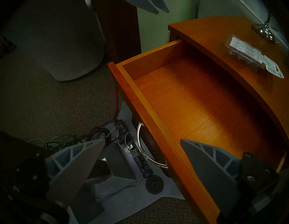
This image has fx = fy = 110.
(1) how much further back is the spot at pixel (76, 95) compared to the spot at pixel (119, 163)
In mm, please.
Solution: 456 millimeters
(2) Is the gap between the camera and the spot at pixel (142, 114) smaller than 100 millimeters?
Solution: no
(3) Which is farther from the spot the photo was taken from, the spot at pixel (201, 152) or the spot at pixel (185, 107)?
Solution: the spot at pixel (185, 107)
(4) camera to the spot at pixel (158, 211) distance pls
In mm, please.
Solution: 563 millimeters
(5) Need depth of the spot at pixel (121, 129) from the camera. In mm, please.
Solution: 678 millimeters
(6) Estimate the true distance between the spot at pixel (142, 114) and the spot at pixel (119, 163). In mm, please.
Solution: 452 millimeters
